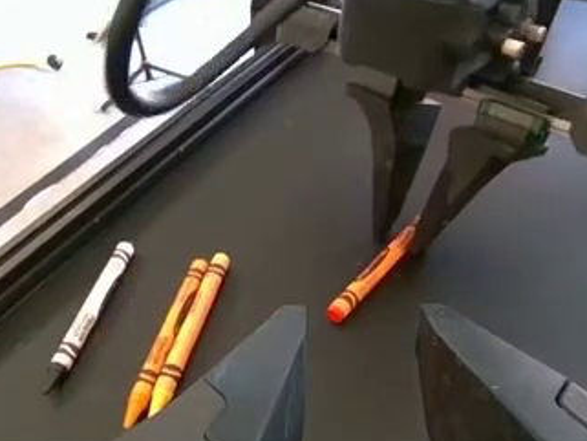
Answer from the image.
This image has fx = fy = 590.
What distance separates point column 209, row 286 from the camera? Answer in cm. 28.3
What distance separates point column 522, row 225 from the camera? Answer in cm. 30.8
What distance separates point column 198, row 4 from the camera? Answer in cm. 290.0
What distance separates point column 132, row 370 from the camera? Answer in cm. 25.9
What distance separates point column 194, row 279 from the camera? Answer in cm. 28.9
